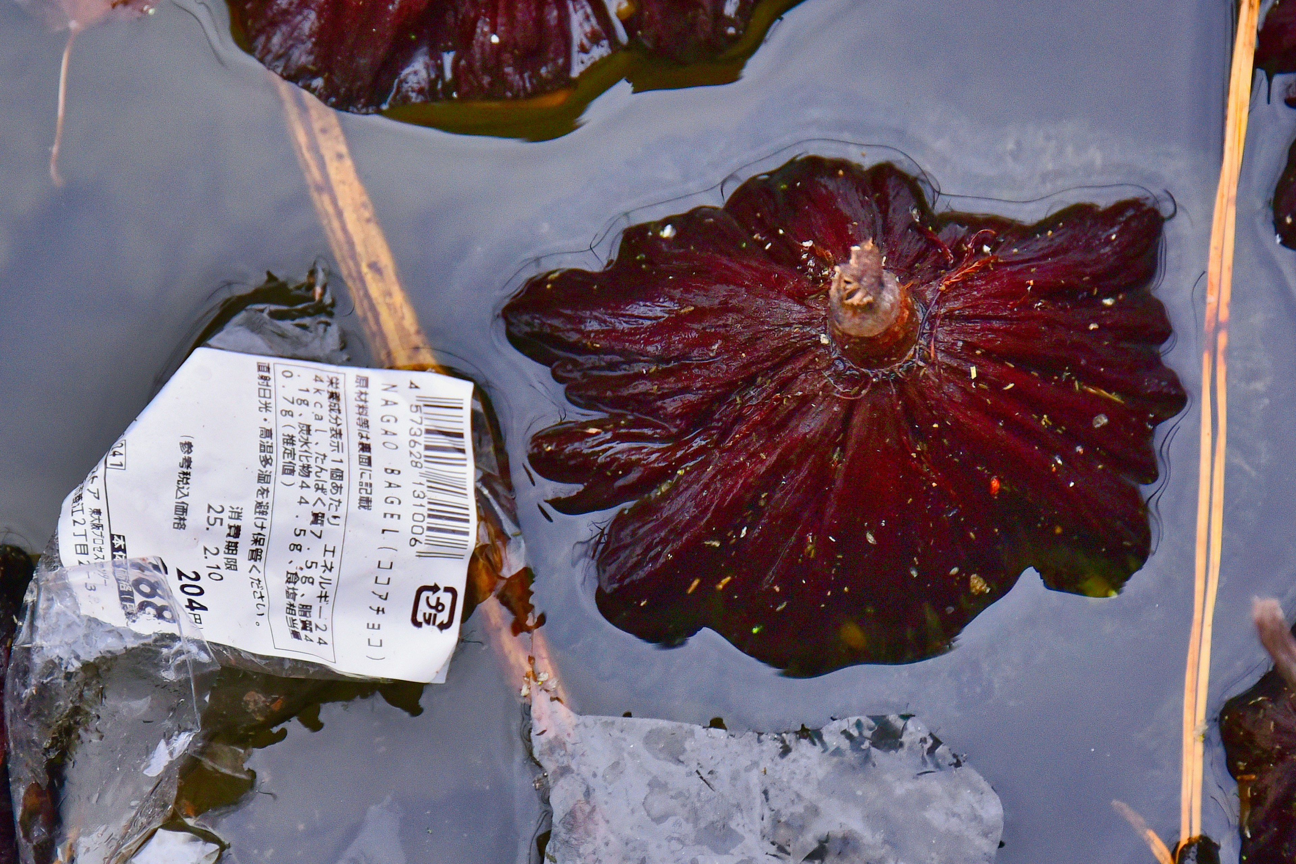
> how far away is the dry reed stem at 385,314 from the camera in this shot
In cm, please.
23.9 centimetres
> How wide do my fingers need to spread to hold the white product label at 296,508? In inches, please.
2.1 inches
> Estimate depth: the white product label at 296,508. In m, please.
0.224 metres
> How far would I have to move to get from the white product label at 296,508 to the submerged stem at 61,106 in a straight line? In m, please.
0.091 metres
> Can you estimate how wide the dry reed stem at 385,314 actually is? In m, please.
0.010 metres
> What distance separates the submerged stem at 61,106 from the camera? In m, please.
0.236 metres
